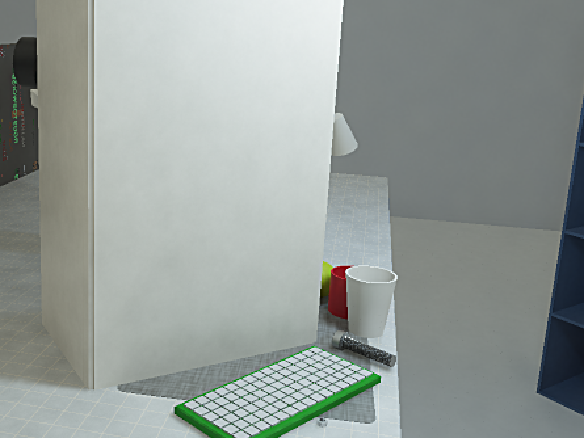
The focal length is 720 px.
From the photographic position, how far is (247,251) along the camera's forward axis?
1.12 meters

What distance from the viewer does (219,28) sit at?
992 millimetres

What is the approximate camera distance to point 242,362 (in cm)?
115.7

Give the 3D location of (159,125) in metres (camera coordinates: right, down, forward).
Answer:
(-0.183, -0.130, 0.978)

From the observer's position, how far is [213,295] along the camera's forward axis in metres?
1.11

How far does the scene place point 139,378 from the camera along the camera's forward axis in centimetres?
106.9

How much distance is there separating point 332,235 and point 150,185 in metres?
0.92

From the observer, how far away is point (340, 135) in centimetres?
178.7

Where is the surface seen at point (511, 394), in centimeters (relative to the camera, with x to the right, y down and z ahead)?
(72.9, 58.8, 258.1)

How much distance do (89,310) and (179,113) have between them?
0.30m

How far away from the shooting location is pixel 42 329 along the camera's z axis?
120.2 cm

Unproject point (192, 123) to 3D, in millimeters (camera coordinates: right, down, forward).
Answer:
(-141, -135, 1007)

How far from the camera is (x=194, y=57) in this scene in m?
0.98

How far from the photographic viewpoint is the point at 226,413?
0.98 metres
